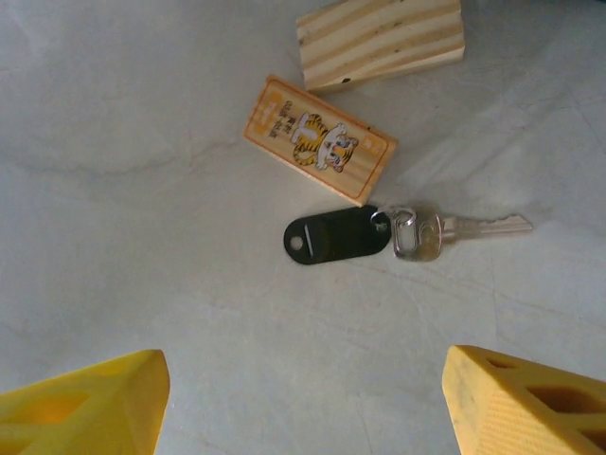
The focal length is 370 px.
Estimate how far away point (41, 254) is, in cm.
21.9
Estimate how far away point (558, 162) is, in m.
0.138
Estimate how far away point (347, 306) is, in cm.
16.9
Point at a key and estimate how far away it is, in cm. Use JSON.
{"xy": [421, 229], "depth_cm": 15.5}
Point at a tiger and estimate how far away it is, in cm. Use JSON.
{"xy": [327, 147], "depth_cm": 14.8}
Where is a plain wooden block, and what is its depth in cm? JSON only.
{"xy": [354, 42], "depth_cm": 14.0}
